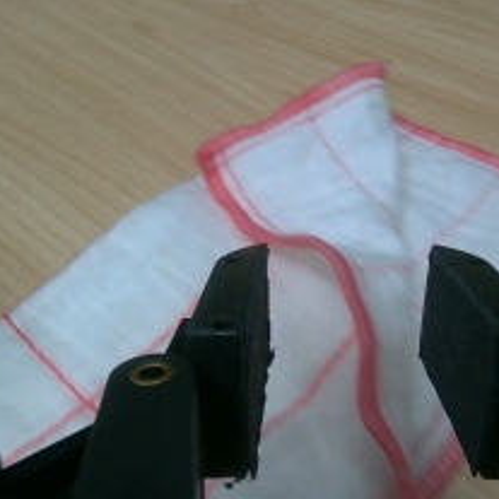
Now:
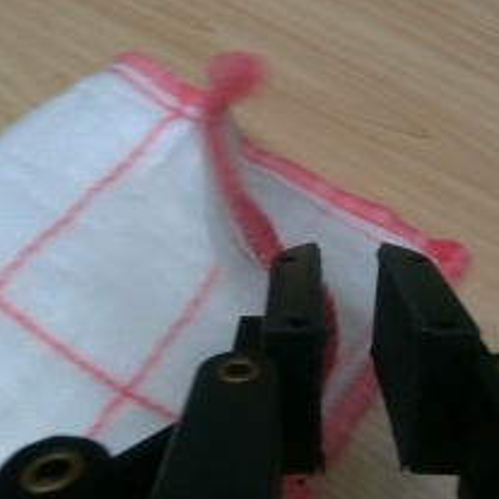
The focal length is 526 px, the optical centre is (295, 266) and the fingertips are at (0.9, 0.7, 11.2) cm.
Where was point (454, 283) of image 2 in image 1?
out of view
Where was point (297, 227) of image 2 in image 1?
[482, 187]
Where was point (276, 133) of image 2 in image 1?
[455, 131]
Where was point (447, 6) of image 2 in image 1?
out of view
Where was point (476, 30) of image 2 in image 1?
out of view
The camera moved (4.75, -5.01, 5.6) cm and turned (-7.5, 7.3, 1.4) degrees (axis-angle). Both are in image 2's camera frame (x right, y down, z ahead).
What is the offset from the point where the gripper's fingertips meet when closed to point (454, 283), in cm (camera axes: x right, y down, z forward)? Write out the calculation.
In image 1: out of view, so can't triangulate
Estimated depth ≈ 15.9 cm
Right of the camera = (x - centre x) * depth / focal length = (454 - 295) * 15.9 / 526 = 4.8 cm
Down from the camera = (y - centre y) * depth / focal length = (283 - 266) * 15.9 / 526 = 0.5 cm
From the fingertips = (right, down, depth) - fingertips = (4.8, 0.5, 15.9) - (0.9, 0.7, 11.2) = (3.9, -0.2, 4.7) cm
Is that point where the fingertips would close? no
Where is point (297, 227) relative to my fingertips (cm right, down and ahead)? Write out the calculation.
In image 1: (482, 187)
Lens distortion: small
Without the rotation = (482, 187) rotated by (7.5, -7.3, -1.4) degrees = (411, 115)
Parallax in x = 411 - 297 = 114 px
Pixels from centre = 411 - 295 = 116 px
Depth = (focal length * move right - pixels from centre * move ahead) / parallax = (526 * 4.75 - 116 * 5.6) / 114 = (2498.5 - 649.6) / 114 = 1848.9 / 114 = 16.2 cm
Right of the camera = (x - centre x) * depth / focal length = (297 - 295) * 16.2 / 526 = 0.1 cm
Down from the camera = (y - centre y) * depth / focal length = (227 - 266) * 16.2 / 526 = -1.2 cm
From the fingertips = (right, down, depth) - fingertips = (0.1, -1.2, 16.2) - (0.9, 0.7, 11.2) = (-0.8, -1.9, 5.0) cm
Is that point where the fingertips would close? no
